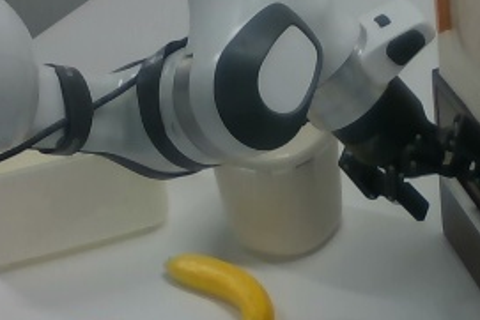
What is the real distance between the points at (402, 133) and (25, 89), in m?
0.360
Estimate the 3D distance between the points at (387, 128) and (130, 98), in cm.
21.4
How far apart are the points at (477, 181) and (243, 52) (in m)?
0.270
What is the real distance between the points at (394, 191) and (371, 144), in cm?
10.5
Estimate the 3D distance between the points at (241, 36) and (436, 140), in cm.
22.3
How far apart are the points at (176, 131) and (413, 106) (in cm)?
21.8
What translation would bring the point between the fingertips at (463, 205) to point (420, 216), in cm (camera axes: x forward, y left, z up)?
2.4, 3.7, -1.0
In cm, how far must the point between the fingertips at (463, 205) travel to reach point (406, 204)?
5.3
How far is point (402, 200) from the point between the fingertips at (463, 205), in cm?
5.6
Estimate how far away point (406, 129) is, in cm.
89.9
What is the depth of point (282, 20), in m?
0.789
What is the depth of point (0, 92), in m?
0.622
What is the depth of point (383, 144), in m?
0.898
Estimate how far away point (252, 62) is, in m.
0.763
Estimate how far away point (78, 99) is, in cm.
80.1
